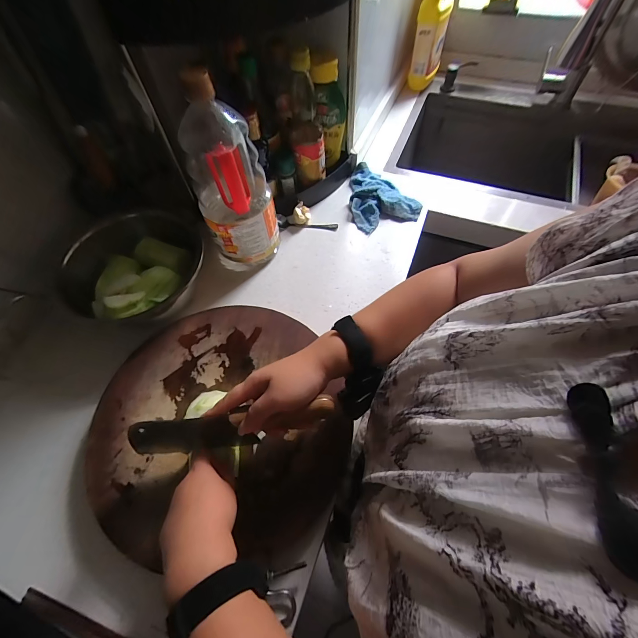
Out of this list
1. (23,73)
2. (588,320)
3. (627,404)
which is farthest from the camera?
(23,73)

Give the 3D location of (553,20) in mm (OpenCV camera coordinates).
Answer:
(599, -762, 804)

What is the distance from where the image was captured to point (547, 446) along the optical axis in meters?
0.167

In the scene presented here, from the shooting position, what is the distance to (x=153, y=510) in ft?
1.217

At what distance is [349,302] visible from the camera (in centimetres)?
55.2

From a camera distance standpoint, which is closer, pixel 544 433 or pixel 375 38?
pixel 544 433

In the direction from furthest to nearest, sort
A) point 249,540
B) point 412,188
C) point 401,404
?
point 412,188 → point 249,540 → point 401,404

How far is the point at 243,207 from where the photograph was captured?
0.497 meters

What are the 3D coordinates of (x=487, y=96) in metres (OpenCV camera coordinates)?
(0.461, -0.608, 0.862)

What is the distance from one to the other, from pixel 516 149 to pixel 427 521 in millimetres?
1066

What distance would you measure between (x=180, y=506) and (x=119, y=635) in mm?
200

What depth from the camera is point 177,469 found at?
1.290ft

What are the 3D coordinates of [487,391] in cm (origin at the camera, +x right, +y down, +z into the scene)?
(11.1, 4.8, 20.7)

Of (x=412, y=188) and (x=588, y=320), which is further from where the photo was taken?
(x=412, y=188)

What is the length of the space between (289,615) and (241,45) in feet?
2.532

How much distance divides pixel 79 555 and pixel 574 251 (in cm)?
59.9

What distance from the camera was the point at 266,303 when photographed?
556 mm

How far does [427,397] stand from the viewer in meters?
0.242

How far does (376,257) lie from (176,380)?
0.405 meters

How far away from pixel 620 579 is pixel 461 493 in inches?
2.65

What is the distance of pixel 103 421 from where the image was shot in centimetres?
42.3

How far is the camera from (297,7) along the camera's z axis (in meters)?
0.498

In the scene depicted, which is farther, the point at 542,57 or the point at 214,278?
the point at 542,57
